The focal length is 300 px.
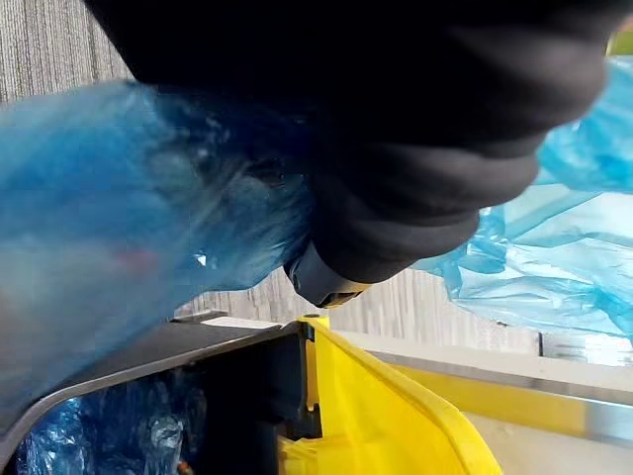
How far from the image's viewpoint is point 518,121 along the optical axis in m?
0.053

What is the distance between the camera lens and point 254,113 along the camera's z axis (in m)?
0.085

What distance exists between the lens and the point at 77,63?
0.610 m

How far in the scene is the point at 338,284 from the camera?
0.096 metres

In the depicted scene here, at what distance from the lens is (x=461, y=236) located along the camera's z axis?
8.3 cm

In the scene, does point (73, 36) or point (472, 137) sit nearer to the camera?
point (472, 137)

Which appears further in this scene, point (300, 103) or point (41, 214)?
point (41, 214)

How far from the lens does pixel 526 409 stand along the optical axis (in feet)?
0.822

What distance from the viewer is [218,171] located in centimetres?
9.3

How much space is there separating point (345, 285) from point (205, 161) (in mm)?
58

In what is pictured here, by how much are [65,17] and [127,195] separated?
0.807m

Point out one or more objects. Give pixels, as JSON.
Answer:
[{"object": "blue bag", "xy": [109, 227]}]

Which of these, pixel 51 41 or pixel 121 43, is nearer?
pixel 121 43

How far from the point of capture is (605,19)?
0.151ft

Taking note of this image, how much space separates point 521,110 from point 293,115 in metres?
0.053

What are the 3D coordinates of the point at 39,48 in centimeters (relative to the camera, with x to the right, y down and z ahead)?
(-55.7, -38.7, 57.6)

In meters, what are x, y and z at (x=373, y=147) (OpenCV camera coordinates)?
(0.011, -0.021, 0.064)

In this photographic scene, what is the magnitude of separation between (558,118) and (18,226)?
192mm
